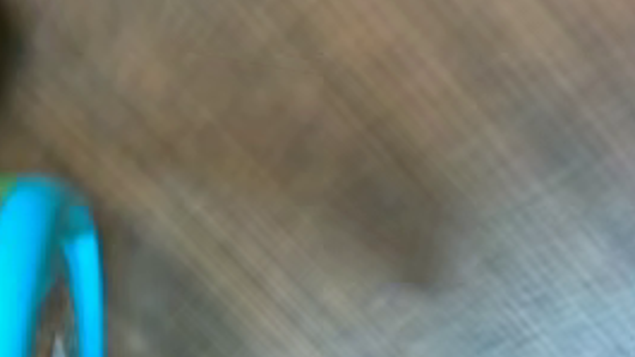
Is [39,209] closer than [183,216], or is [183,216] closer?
[39,209]

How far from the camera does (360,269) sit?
120 mm

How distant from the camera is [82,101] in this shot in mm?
108

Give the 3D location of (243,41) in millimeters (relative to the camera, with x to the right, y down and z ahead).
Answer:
(-10, -19, 107)

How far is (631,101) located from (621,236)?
2.0cm

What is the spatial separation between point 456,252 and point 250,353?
0.04 meters

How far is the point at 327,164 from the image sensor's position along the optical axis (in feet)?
0.37

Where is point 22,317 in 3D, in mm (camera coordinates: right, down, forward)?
(-27, 13, 68)

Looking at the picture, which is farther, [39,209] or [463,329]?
[463,329]

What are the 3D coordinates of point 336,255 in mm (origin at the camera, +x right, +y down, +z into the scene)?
(2, 11, 119)

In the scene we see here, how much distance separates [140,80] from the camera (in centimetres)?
10.8

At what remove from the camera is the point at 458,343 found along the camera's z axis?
0.12 meters

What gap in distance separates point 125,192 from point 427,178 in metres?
0.04

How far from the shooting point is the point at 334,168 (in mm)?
114

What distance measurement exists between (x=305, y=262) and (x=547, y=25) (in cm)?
4.6

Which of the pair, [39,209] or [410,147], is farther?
[410,147]

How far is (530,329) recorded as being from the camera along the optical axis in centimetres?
12.4

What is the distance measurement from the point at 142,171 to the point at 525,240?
5.6 cm

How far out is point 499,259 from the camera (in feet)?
0.39

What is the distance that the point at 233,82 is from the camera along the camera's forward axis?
10.8 centimetres
